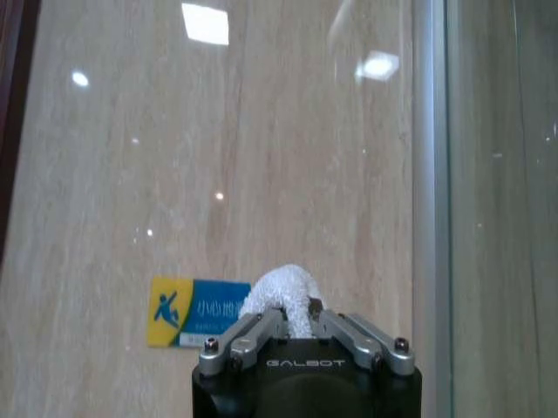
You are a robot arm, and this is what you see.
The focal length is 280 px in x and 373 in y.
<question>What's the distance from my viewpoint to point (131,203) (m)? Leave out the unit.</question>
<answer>0.336</answer>
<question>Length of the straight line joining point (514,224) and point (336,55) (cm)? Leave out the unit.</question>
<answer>31.4</answer>
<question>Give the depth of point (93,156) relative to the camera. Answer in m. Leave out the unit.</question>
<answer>0.333</answer>
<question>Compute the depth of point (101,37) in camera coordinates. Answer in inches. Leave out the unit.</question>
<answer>13.7</answer>
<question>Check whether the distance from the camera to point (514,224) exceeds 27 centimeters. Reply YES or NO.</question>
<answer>YES</answer>
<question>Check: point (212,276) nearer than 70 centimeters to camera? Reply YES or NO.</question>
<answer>YES</answer>
